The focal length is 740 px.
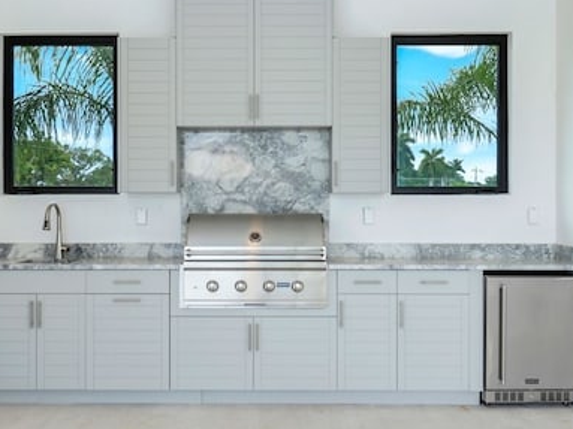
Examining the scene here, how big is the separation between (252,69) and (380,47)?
2.60 ft

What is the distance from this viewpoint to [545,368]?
424 cm

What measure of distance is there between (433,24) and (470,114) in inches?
24.5

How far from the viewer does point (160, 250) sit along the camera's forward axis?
15.5 feet

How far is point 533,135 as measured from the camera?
4.78m

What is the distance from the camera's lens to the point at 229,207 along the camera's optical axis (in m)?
4.74

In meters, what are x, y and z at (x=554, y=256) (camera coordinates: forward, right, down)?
(4.73, 1.69, 0.26)

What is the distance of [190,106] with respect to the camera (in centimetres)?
445

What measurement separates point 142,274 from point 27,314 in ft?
2.30

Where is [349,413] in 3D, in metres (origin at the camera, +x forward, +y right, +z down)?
(4.13, 0.35, 1.11)

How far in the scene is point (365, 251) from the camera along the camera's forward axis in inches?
187

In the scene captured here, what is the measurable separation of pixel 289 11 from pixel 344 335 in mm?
1957

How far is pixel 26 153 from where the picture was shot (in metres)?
4.69

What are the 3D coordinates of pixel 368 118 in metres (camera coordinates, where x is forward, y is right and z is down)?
(4.50, 0.50, -0.58)

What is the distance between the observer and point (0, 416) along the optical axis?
400cm

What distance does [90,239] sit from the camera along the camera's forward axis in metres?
4.71

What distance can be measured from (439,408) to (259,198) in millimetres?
1679

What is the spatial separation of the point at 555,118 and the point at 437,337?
5.40ft
